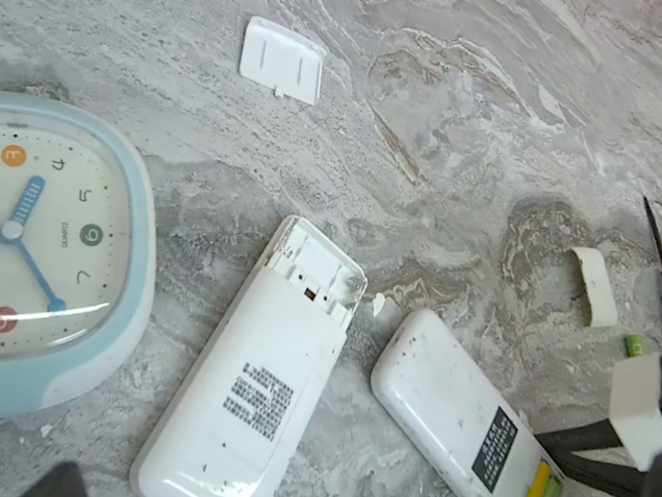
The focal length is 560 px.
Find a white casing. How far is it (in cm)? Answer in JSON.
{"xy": [211, 466], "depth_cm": 21.4}
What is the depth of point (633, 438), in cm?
21.8
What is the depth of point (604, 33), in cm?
57.6
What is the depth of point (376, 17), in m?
0.382
